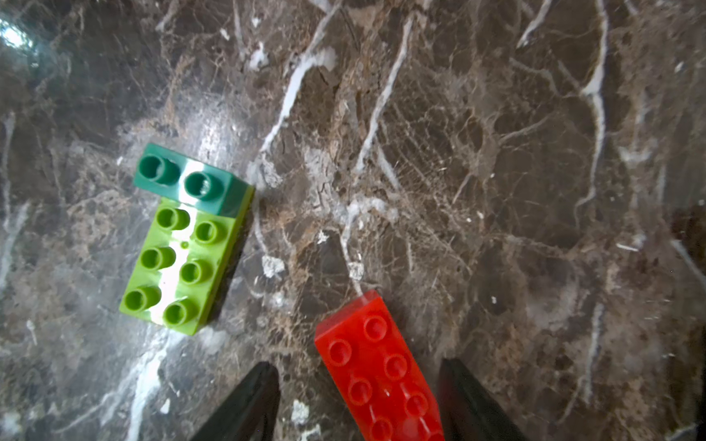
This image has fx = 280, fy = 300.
the lime-green brick located at (178, 266) z-depth (centimetres) = 12
deeper of pixel (645, 99) and the wide red brick located at (380, 381) = pixel (645, 99)
the dark-green brick located at (186, 181) vs pixel (344, 103) farther = pixel (344, 103)
camera-to-pixel (553, 377) distance (centimetres) = 14
